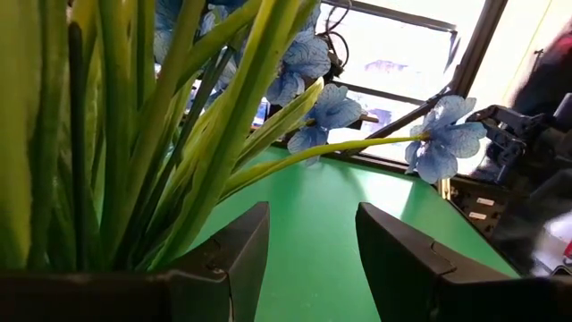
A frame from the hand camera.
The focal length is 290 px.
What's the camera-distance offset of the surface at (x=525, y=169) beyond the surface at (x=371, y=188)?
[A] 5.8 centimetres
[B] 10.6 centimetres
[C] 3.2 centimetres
B

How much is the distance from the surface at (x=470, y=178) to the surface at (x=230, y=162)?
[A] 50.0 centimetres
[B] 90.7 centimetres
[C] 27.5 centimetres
B

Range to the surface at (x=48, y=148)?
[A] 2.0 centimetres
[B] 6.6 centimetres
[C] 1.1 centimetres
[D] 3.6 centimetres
B

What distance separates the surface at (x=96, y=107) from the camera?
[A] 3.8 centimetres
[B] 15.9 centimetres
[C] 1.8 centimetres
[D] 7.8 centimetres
D

